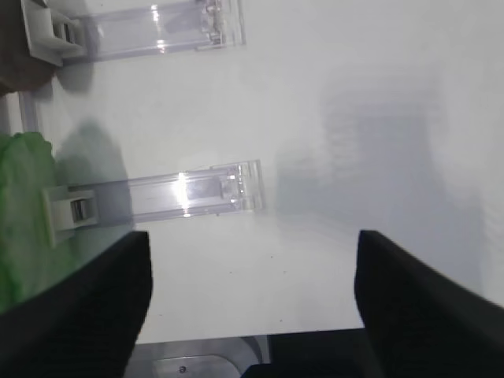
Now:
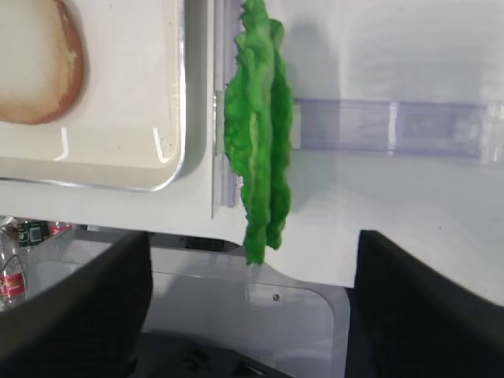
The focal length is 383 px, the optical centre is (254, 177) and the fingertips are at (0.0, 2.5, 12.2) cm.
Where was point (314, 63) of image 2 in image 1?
[101, 154]
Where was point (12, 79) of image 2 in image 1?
out of view
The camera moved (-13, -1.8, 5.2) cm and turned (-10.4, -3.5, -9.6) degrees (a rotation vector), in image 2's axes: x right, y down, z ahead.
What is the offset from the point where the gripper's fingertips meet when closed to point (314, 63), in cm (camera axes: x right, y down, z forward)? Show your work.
Same point in image 1: (101, 154)
Lens distortion: small
Without the rotation = (101, 154) rotated by (10.4, 3.5, 9.6) degrees = (135, 60)
Shift in x = 135 − 314 = -179 px
Pixels from centre = 135 − 254 = -119 px
Depth = (focal length × move right − pixels from centre × move ahead) / shift = (383 × (-13) − (-119) × 5.2) / (-179) = (-4979 − (-618.8)) / (-179) = -4360.2 / (-179) = 24.4 cm
Right of the camera = (x − centre x) × depth / focal length = (314 − 254) × 24.4 / 383 = 3.8 cm
Down from the camera = (y − centre y) × depth / focal length = (63 − 177) × 24.4 / 383 = -7.3 cm
Offset = (right, down, depth) − fingertips = (3.8, -7.3, 24.4) − (0.0, 2.5, 12.2) = (3.8, -9.8, 12.2) cm
Between the fingers? no
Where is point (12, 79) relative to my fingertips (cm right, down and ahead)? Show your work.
Same point in image 1: out of view, so can't triangulate
Depth by eye ≈ 25.6 cm
Right of the camera ≈ -16.0 cm
Down from the camera ≈ -6.5 cm
Offset = (right, down, depth) − fingertips = (-16.0, -6.5, 25.6) − (0.0, 2.5, 12.2) = (-16.0, -9.0, 13.4) cm
Between the fingers? no
